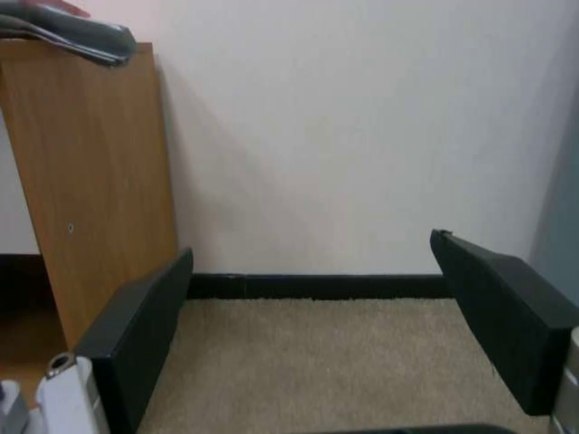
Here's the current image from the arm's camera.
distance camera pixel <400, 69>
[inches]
I'd estimate 22.3 in.
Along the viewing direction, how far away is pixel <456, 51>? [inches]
It's 21.9 in away.
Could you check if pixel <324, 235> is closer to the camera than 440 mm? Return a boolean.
false
